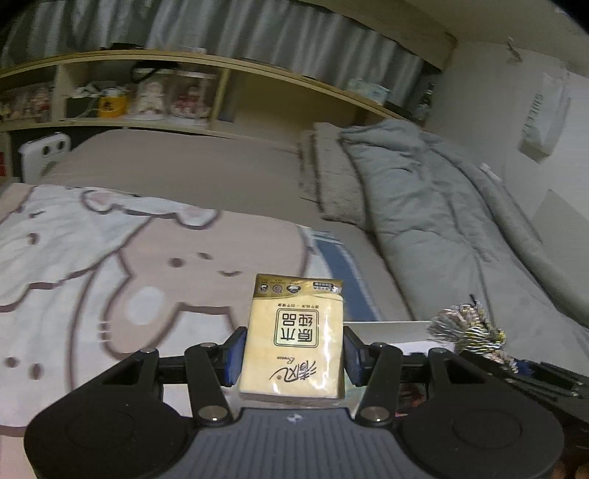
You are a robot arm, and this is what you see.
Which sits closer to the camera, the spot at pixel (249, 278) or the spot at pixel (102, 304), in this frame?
The spot at pixel (102, 304)
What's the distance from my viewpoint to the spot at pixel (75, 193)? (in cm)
~40.5 cm
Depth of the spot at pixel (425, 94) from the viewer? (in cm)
~105.1 cm
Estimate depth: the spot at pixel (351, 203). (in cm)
~72.2 cm
